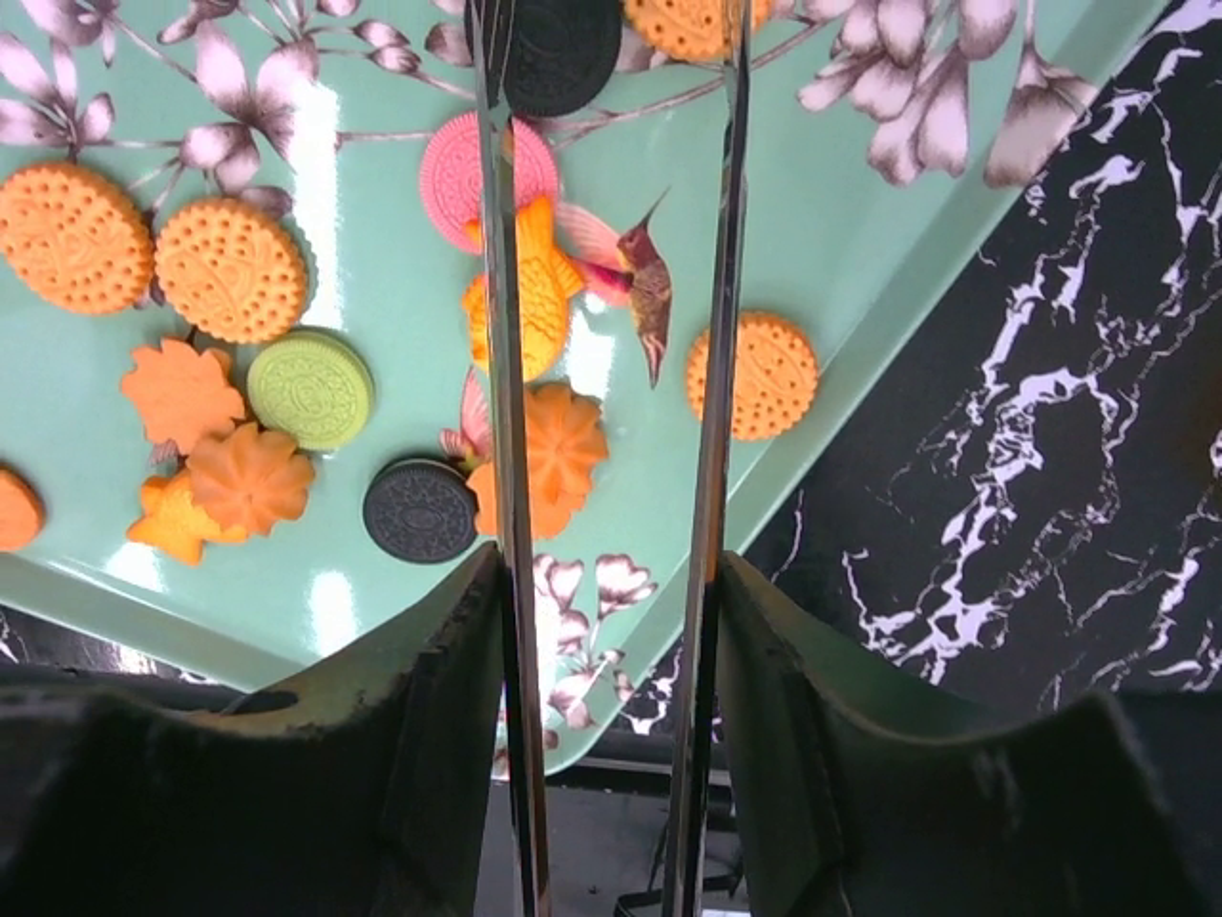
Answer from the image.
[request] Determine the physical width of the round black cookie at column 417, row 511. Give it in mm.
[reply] 44
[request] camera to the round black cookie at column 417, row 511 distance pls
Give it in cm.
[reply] 28.8
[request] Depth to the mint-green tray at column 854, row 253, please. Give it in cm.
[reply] 25.8
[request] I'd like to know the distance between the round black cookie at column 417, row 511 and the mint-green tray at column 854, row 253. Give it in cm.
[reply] 18.6
